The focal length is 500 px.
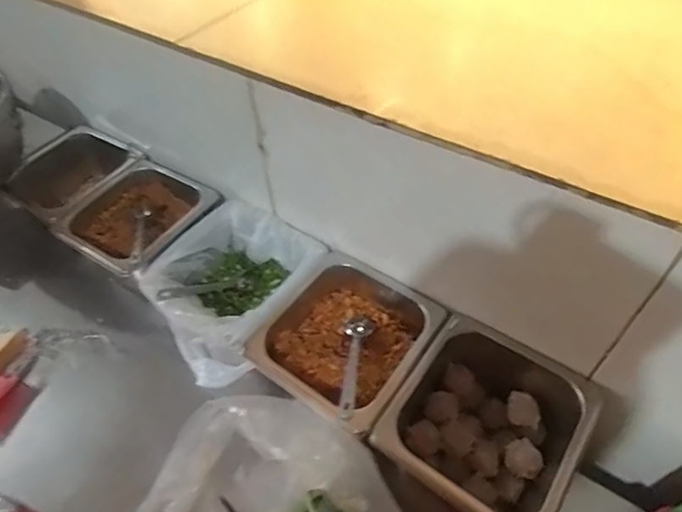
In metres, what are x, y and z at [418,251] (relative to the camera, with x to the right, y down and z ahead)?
(0.107, -0.007, 0.692)

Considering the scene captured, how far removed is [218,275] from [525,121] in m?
0.429

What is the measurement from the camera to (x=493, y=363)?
0.552 m

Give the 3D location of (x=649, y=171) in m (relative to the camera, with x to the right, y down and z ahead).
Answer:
(0.235, -0.065, 0.390)

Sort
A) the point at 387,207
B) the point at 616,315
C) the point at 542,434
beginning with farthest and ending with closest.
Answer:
the point at 387,207, the point at 542,434, the point at 616,315

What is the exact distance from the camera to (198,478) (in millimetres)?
438

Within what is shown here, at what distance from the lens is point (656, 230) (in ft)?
1.158

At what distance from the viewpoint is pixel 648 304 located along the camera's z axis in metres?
0.404

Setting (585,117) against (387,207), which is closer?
(585,117)

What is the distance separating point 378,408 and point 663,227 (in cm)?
28.0

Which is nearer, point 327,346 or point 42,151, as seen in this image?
point 327,346

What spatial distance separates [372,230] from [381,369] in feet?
0.682

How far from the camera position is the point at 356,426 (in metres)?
0.470

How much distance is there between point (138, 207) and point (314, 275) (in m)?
0.315

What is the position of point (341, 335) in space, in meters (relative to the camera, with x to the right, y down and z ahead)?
(0.000, 0.094, 0.595)

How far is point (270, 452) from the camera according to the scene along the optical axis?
422mm

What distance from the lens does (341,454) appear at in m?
0.420

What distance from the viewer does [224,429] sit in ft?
1.489

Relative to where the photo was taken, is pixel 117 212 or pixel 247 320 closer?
pixel 247 320

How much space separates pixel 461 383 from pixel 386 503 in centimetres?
17.2

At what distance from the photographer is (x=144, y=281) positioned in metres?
0.585

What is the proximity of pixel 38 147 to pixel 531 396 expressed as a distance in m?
0.777

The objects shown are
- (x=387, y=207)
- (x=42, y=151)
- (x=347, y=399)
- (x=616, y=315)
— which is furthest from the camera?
(x=42, y=151)
